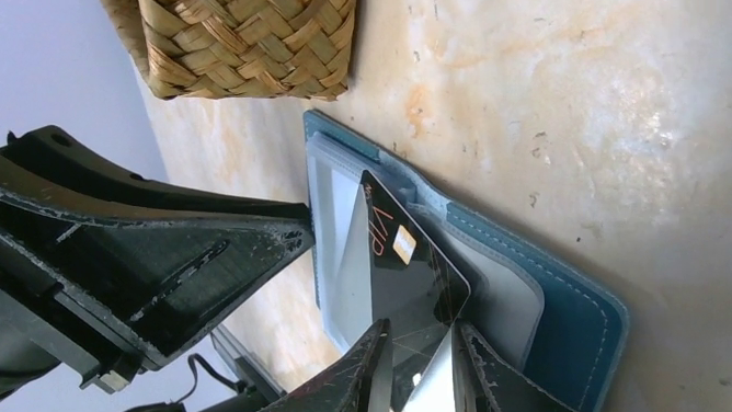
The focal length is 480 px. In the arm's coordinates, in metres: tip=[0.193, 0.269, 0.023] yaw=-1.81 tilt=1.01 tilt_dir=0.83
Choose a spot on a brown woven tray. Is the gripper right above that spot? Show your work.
Brown woven tray: pixel (215, 46)
Where the gripper would land: (425, 327)
Gap right in the image: about -0.044 m
Gap up in the image: about 0.080 m
Image right, in the arm's axes = (cos(yaw), sin(yaw)) = (cos(-1.81), sin(-1.81)) = (-0.237, -0.972)
Image up, in the arm's axes = (-sin(yaw), cos(yaw)) = (0.972, -0.237)
Move = gap right * image right + gap up * image up = -0.044 * (-0.237, -0.972) + 0.080 * (0.972, -0.237) = (0.088, 0.024) m
Goal = tip + move = (0.193, 0.269) + (0.088, 0.024) = (0.281, 0.293) m
Distance to move = sqrt(0.088^2 + 0.024^2) = 0.091 m
Lined up (within 0.02 m)? 0.091 >= 0.02, so no
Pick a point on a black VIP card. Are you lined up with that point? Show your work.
Black VIP card: pixel (421, 292)
Where the gripper would land: (425, 327)
Gap right in the image: about -0.003 m
Gap up in the image: about 0.012 m
Image right, in the arm's axes = (cos(yaw), sin(yaw)) = (cos(-1.81), sin(-1.81)) = (-0.237, -0.972)
Image up, in the arm's axes = (-sin(yaw), cos(yaw)) = (0.972, -0.237)
Move = gap right * image right + gap up * image up = -0.003 * (-0.237, -0.972) + 0.012 * (0.972, -0.237) = (0.012, 0.000) m
Goal = tip + move = (0.193, 0.269) + (0.012, 0.000) = (0.205, 0.269) m
Distance to move = sqrt(0.012^2 + 0.000^2) = 0.012 m
Lined up (within 0.02 m)? 0.012 < 0.02, so yes
